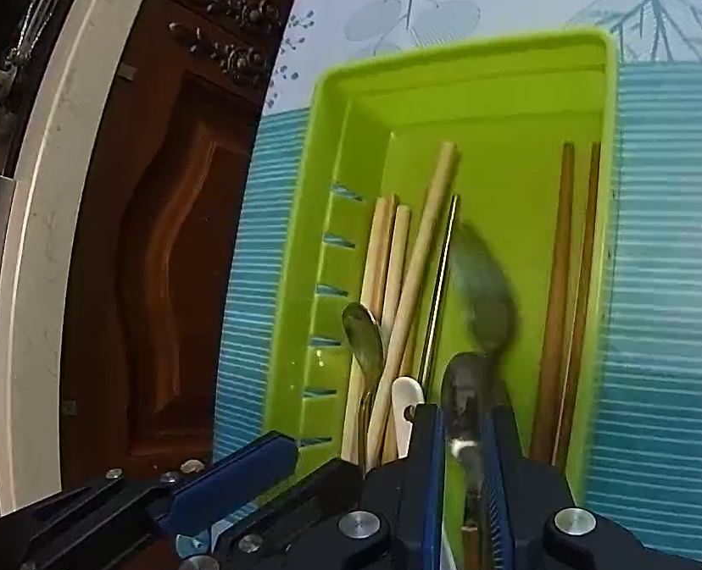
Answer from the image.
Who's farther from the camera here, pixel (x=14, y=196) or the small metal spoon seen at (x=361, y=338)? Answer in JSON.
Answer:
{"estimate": "pixel (x=14, y=196)"}
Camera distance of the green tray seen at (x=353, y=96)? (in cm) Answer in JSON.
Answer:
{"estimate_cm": 20.7}
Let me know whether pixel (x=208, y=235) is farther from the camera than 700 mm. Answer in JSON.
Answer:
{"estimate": false}
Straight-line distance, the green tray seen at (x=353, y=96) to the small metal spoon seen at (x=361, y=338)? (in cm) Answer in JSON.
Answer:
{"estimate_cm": 9.8}
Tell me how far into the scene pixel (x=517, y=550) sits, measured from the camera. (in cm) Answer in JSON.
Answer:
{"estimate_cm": 7.1}
